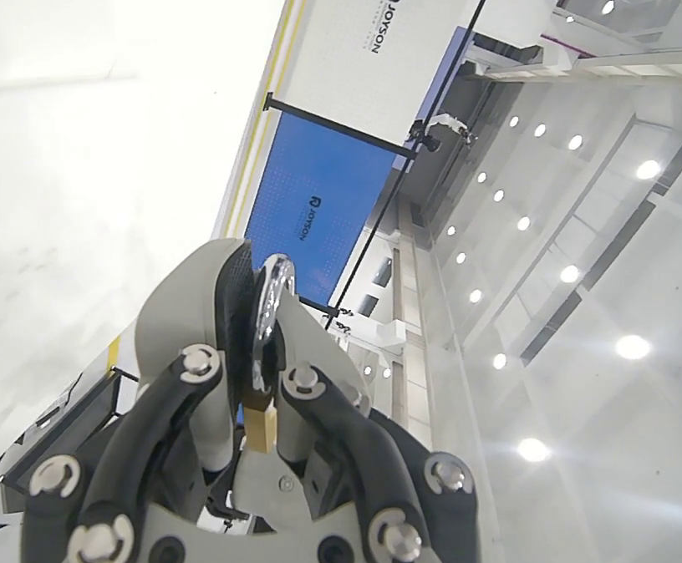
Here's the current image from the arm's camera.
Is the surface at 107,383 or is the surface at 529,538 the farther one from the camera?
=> The surface at 529,538
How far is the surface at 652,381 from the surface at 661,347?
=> 0.34 meters
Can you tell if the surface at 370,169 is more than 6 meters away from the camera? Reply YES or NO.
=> NO
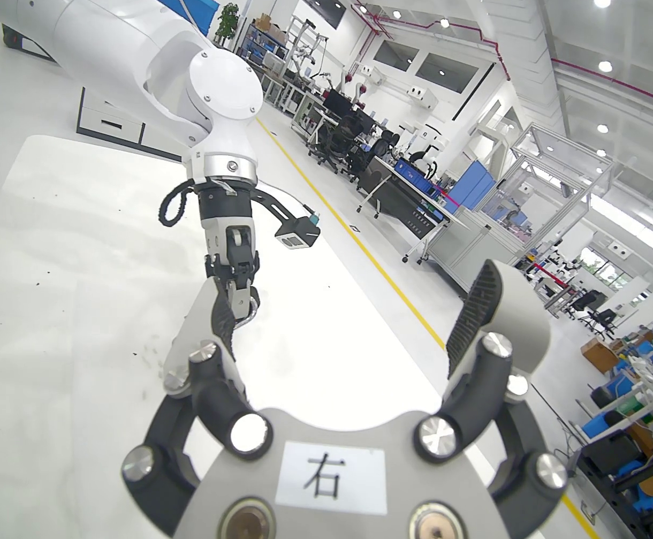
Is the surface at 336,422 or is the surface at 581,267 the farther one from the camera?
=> The surface at 581,267
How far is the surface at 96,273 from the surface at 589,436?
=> 3.44 meters
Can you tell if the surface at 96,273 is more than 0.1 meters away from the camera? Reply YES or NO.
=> YES
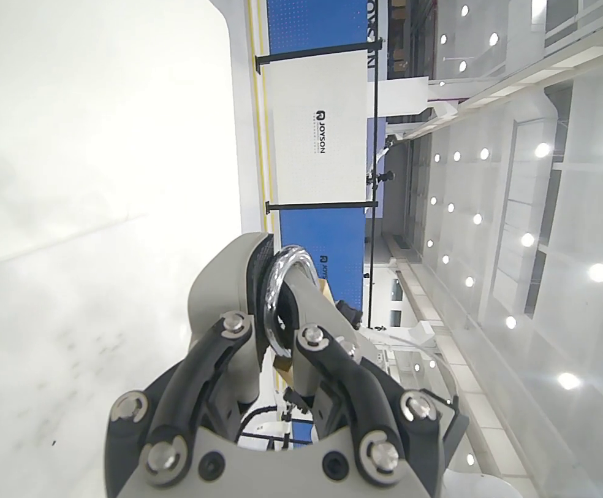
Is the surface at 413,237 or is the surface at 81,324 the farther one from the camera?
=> The surface at 413,237
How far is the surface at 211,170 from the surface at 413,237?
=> 7.84 meters
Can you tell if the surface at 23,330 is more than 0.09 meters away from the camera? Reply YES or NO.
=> YES
